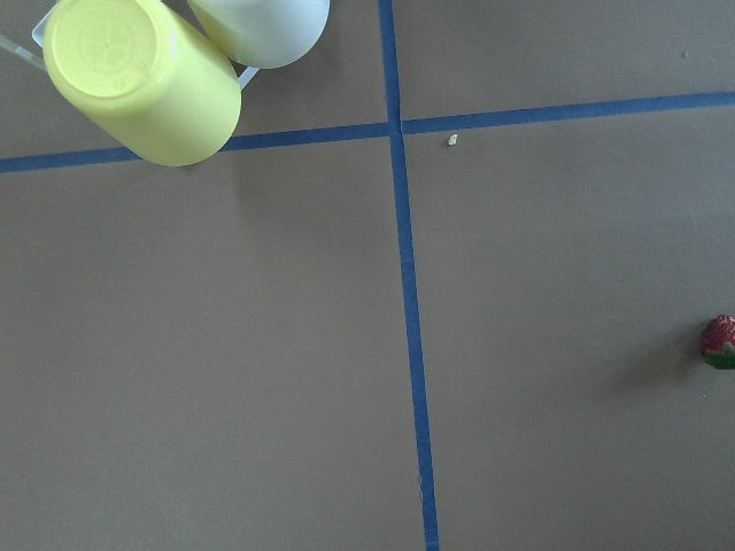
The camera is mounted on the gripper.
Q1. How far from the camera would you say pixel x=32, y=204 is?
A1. About 37.7 cm.

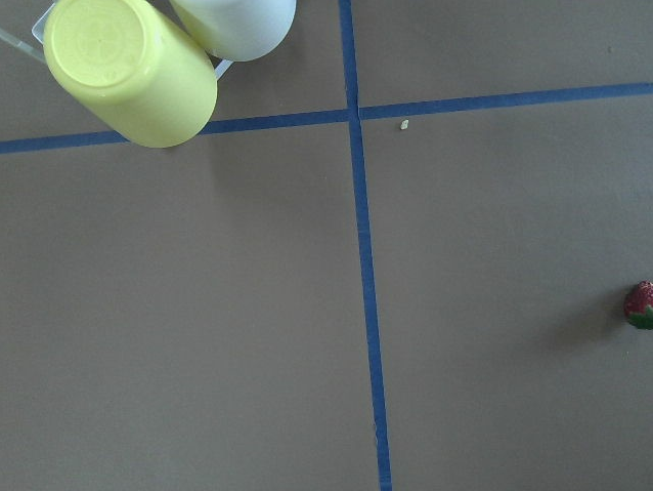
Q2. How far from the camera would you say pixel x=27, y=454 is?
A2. About 38.8 cm.

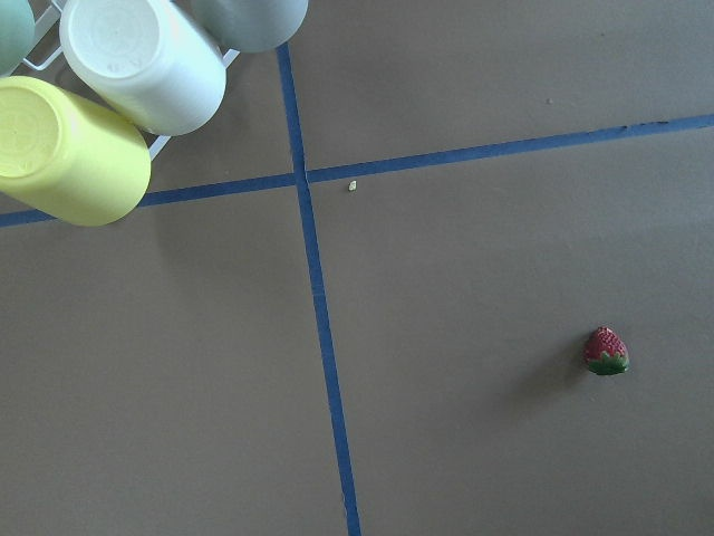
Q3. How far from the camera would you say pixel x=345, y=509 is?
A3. About 40.2 cm.

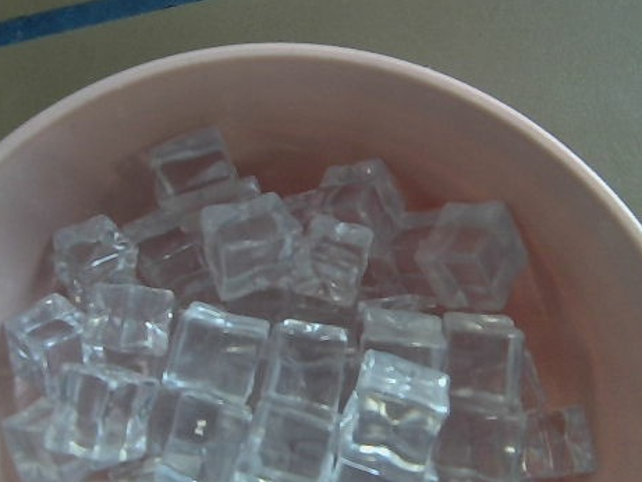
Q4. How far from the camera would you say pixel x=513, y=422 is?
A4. About 18.4 cm.

